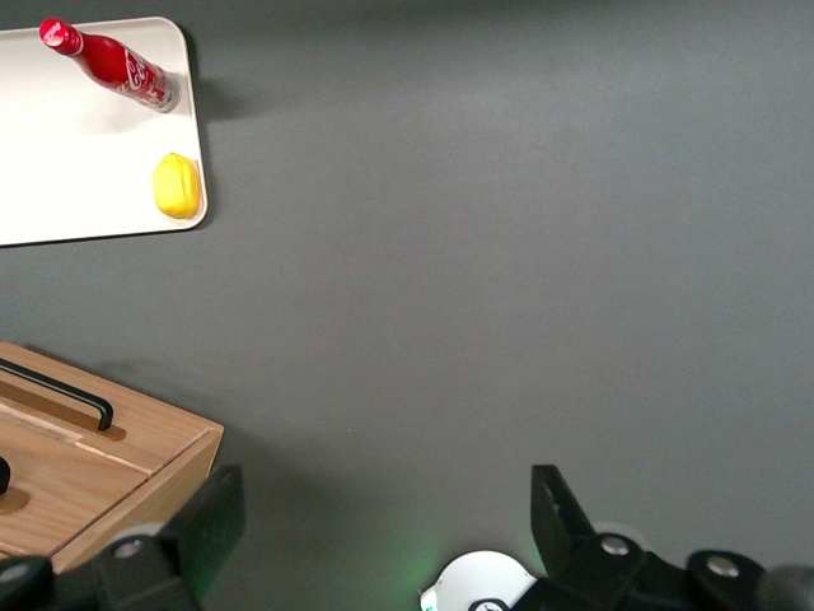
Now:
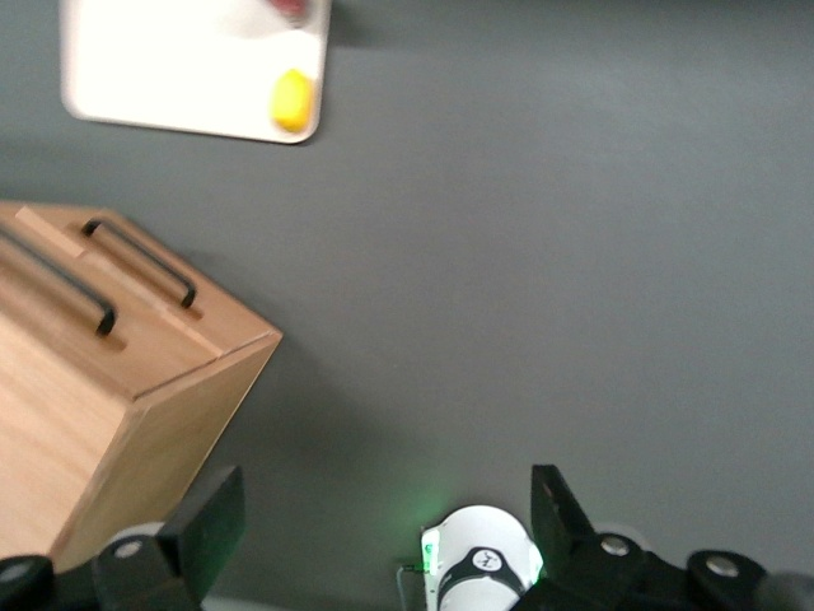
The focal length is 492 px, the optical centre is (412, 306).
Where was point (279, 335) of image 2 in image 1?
[219, 429]
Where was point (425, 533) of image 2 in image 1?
[423, 597]
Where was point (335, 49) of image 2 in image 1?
[209, 124]
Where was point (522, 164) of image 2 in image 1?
[426, 198]
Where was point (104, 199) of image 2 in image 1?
out of view
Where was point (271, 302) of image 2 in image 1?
[204, 396]
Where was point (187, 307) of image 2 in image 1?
[105, 430]
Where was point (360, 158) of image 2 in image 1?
[261, 228]
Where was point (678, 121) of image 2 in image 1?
[566, 123]
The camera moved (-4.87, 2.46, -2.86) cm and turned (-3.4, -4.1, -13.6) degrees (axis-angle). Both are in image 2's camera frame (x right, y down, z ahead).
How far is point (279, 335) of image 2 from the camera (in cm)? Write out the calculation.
Match in image 1: (219, 429)
Lens distortion: small
Without the rotation = (219, 429) rotated by (3.4, 4.1, 13.6) degrees = (241, 353)
Shift in x = 241 - 279 = -38 px
Pixels from centre = 241 - 412 = -171 px
Depth = (focal length * move right - pixels from centre * move ahead) / shift = (492 * (-4.87) - (-171) * (-2.86)) / (-38) = (-2396.04 - 489.06) / (-38) = -2885.1 / (-38) = 75.9 cm
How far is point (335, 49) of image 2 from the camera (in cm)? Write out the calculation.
Match in image 1: (209, 124)
Lens distortion: small
Without the rotation = (209, 124) rotated by (3.4, 4.1, 13.6) degrees = (295, 56)
Shift in x = 295 - 335 = -40 px
Pixels from centre = 295 - 412 = -117 px
Depth = (focal length * move right - pixels from centre * move ahead) / shift = (492 * (-4.87) - (-117) * (-2.86)) / (-40) = (-2396.04 - 334.62) / (-40) = -2730.66 / (-40) = 68.3 cm
